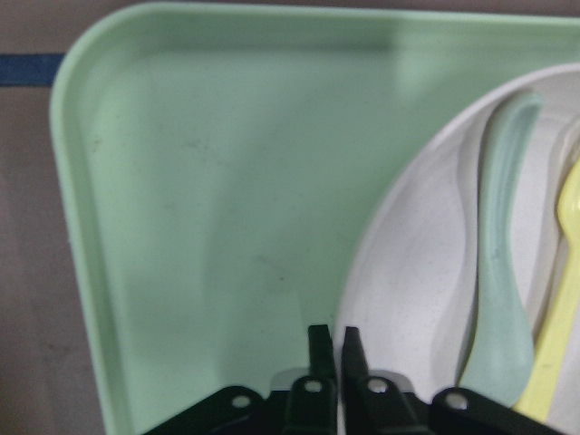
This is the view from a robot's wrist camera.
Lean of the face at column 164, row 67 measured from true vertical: 74°
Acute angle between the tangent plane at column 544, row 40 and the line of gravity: 79°
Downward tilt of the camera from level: 71°
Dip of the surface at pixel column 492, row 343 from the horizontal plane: 13°
